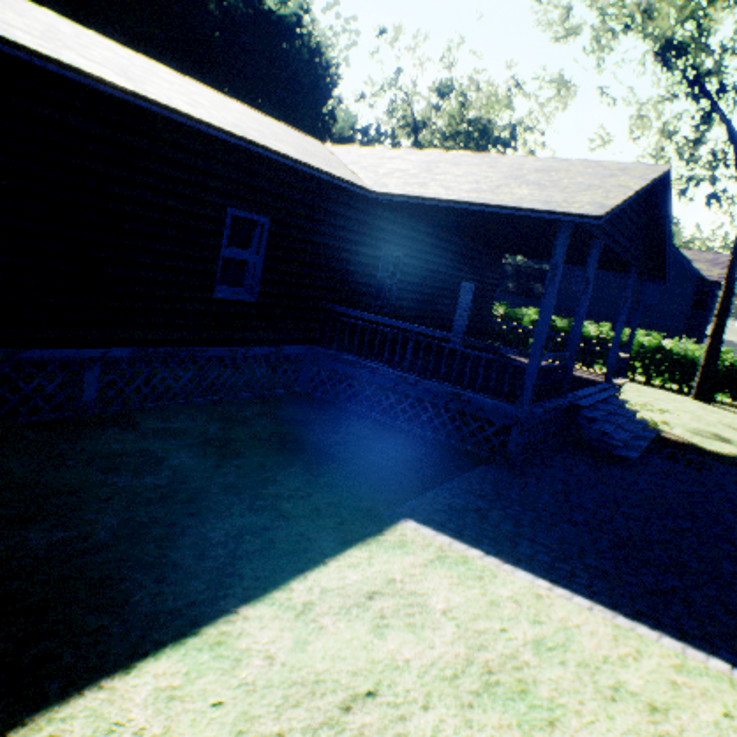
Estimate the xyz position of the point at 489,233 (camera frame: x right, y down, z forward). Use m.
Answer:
(3.17, -3.54, 14.39)

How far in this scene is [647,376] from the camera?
2830 centimetres

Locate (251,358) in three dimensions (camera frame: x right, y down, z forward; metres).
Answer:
(-2.29, -0.22, 11.22)

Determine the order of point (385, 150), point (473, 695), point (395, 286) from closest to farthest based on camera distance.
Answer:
1. point (473, 695)
2. point (395, 286)
3. point (385, 150)

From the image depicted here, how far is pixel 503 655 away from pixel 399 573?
133cm

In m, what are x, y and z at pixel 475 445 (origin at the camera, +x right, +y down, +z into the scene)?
(2.09, 1.46, 11.00)

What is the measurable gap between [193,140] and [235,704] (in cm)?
780

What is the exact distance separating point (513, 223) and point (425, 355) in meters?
4.95

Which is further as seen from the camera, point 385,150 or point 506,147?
point 506,147

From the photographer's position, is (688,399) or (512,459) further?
(688,399)

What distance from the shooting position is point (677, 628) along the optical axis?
5.80m

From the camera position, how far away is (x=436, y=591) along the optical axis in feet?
18.7

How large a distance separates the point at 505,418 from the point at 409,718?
265 inches

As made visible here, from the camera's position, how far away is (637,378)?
30391mm

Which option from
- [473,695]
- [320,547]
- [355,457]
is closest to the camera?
[473,695]

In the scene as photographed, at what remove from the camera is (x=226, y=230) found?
9753 mm

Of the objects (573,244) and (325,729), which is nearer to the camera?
(325,729)

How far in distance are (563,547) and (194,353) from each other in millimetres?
6540

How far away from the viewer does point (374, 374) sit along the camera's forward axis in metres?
11.7

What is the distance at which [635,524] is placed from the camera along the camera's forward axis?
8477 millimetres

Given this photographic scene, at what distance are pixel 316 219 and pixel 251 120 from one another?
253cm

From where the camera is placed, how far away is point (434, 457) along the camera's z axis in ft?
32.4

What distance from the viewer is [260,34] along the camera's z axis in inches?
1588
